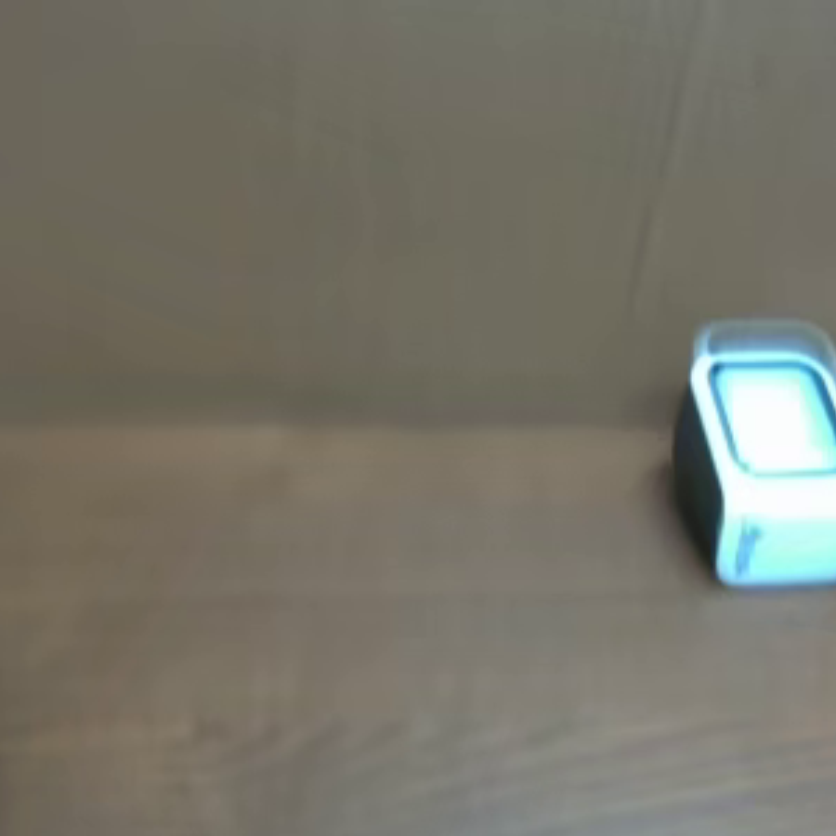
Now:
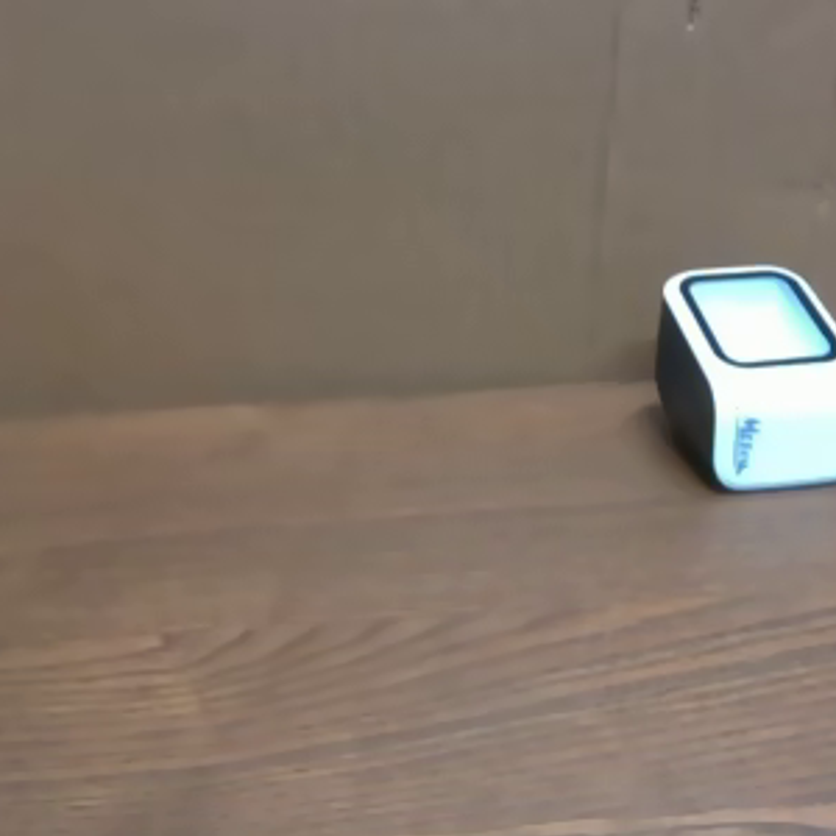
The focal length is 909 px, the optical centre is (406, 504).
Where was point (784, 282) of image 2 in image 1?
[810, 375]
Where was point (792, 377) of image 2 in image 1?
[800, 490]
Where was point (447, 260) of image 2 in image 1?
[480, 305]
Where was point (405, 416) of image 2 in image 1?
[426, 456]
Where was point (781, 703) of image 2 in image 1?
out of view
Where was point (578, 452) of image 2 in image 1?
[589, 521]
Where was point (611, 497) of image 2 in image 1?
[616, 583]
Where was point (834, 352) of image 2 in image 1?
out of view
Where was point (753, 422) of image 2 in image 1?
[757, 531]
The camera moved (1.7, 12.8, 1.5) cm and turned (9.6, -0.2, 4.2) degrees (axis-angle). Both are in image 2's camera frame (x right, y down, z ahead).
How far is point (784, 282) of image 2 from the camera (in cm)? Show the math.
Same point in image 1: (810, 375)
Lens distortion: small
Corrected for the turn = (810, 375) rotated by (-9.6, 0.2, -4.2) degrees = (804, 499)
Shift in y = 499 - 282 = 217 px
Pixels from centre = 499 - 504 = -5 px
Depth = (focal length * move down - pixels from centre * move ahead) / shift = (909 * 12.8 - (-5) * 1.5) / 217 = (11635.2 - (-7.5)) / 217 = 11642.7 / 217 = 53.7 cm
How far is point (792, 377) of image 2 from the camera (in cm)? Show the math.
Same point in image 1: (800, 490)
Lens distortion: small
Corrected for the turn = (800, 490) rotated by (-9.6, 0.2, -4.2) degrees = (811, 614)
Shift in y = 614 - 377 = 237 px
Pixels from centre = 614 - 504 = 110 px
Depth = (focal length * move down - pixels from centre * move ahead) / shift = (909 * 12.8 - 110 * 1.5) / 237 = (11635.2 - 165) / 237 = 11470.2 / 237 = 48.4 cm
